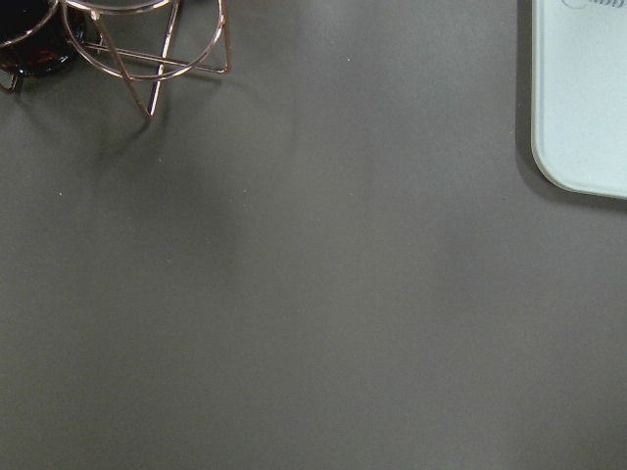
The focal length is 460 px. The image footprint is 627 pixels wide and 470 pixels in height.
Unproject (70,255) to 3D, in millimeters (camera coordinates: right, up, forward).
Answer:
(-152, -11, 285)

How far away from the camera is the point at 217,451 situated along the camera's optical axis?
0.919 feet

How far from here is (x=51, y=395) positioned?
271 millimetres

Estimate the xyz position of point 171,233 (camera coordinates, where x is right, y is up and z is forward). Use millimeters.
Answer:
(-92, 3, 296)

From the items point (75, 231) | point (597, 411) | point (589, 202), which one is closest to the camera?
point (75, 231)

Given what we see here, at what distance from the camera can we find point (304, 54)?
1.079 ft

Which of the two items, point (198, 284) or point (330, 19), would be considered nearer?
point (198, 284)

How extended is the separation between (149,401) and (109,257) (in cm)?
9.3

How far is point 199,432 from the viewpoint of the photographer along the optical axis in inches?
11.04

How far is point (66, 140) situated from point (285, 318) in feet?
0.602

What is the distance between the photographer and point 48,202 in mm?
287

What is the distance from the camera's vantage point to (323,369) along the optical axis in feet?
0.975

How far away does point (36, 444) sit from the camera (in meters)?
0.266

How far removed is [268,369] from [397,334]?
8.9 cm

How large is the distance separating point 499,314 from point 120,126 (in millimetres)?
289

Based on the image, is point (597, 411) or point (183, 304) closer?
point (183, 304)

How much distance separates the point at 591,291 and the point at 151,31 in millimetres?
365

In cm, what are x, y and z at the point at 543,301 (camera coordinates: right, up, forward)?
(16.5, -4.6, 32.7)

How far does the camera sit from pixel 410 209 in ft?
1.059

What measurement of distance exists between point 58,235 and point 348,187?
190 mm

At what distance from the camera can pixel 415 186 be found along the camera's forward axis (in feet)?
1.069

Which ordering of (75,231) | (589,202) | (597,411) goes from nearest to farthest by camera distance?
1. (75,231)
2. (597,411)
3. (589,202)

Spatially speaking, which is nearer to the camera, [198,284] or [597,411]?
[198,284]
